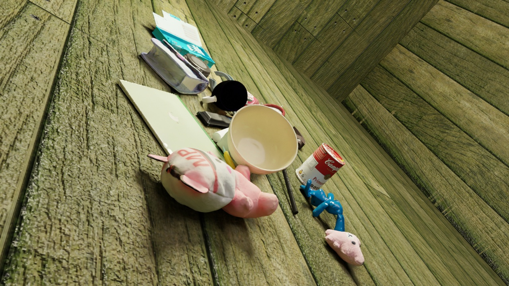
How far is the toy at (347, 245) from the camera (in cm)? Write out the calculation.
Endpoints: (327, 229), (362, 264)
True size ≈ 11.3 cm
Apparent size = √((362 − 327)² + (264 − 229)²) = 49 px
Focal length ≈ 360 px
Depth = focal length × true size / apparent size = 360 × 11.3 / 49 = 83.0 cm
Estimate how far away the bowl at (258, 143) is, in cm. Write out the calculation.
Endpoints: (226, 140), (297, 140)
True size ≈ 14.5 cm
Apparent size = 297 − 226 = 71 px
Depth = focal length × true size / apparent size = 360 × 14.5 / 71 = 73.5 cm
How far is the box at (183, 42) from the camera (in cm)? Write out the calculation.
Endpoints: (153, 29), (215, 63)
True size ≈ 23.2 cm
Apparent size = √((215 − 153)² + (63 − 29)²) = 71 px
Depth = focal length × true size / apparent size = 360 × 23.2 / 71 = 117.6 cm
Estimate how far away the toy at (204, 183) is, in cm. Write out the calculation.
Endpoints: (147, 155), (278, 206)
True size ≈ 23.2 cm
Apparent size = √((278 − 147)² + (206 − 155)²) = 141 px
Depth = focal length × true size / apparent size = 360 × 23.2 / 141 = 59.2 cm
